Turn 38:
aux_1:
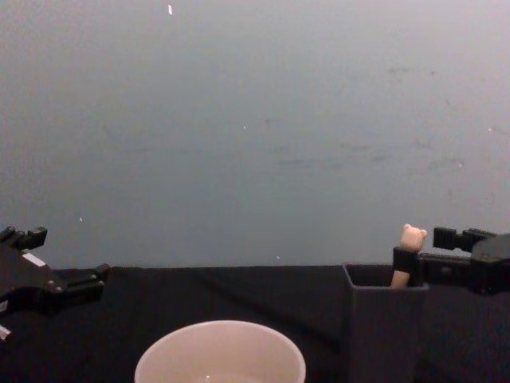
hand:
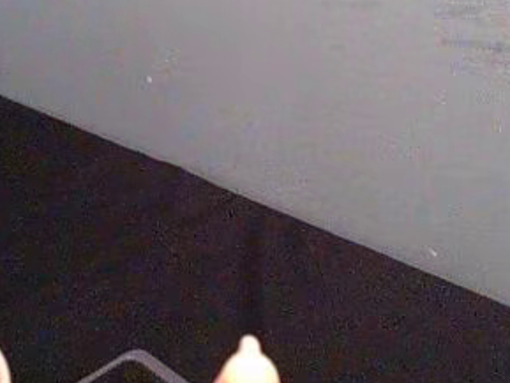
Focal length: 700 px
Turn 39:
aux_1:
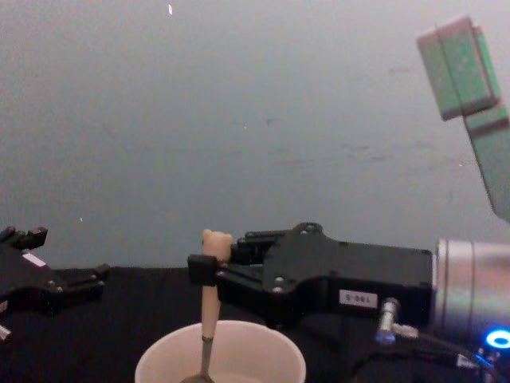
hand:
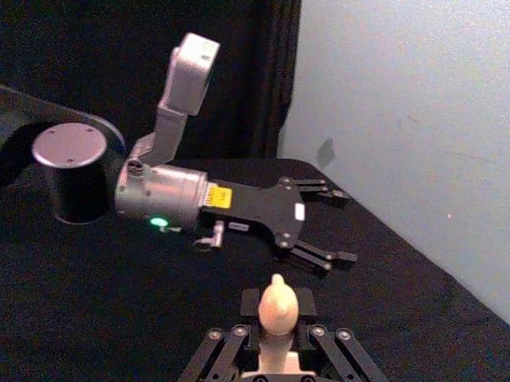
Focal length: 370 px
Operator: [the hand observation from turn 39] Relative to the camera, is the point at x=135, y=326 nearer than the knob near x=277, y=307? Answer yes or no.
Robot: no
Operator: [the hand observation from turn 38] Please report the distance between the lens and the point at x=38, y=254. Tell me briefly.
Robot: 20.2 inches, roughly.
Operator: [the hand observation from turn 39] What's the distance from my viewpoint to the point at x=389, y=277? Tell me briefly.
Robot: That's 19.5 inches.
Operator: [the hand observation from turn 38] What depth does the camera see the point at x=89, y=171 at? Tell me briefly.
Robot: Depth: 24.6 inches.
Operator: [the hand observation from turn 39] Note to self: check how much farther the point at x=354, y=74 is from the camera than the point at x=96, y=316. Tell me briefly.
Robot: 12.8 inches.
